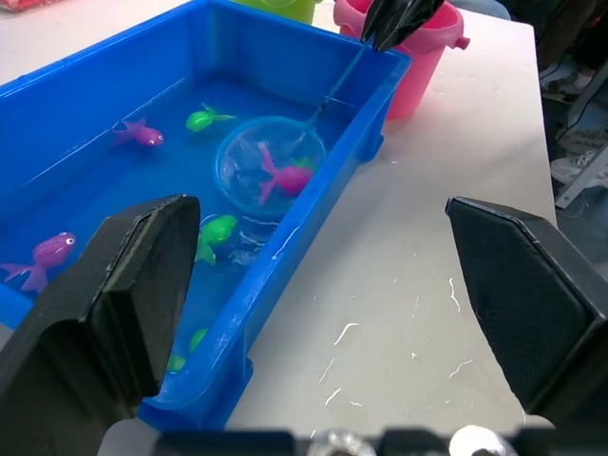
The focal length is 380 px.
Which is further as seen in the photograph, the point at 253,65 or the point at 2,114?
the point at 253,65

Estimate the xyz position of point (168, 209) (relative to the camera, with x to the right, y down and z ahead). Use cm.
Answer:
(-2.7, -0.4, 7.6)

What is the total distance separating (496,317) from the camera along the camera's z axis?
76 mm

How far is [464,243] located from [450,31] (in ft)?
0.84

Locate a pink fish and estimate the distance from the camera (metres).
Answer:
(282, 177), 0.251 metres

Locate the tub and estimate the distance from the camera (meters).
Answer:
(284,251), 0.156 meters

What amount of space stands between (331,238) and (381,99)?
0.310ft

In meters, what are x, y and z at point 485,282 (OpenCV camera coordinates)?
(0.040, 0.012, 0.080)

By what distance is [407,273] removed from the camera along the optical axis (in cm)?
24.4

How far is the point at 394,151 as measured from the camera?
334 mm

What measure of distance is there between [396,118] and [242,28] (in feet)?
0.54

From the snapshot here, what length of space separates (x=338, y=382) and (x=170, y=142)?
0.21 metres

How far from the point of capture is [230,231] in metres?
0.23

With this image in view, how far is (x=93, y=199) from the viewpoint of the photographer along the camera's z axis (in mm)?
243

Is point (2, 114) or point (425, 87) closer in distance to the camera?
point (2, 114)

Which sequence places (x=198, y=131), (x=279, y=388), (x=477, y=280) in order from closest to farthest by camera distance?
(x=477, y=280) < (x=279, y=388) < (x=198, y=131)

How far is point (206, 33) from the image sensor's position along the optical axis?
12.60 inches

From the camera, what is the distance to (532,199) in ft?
1.04

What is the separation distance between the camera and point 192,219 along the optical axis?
94mm
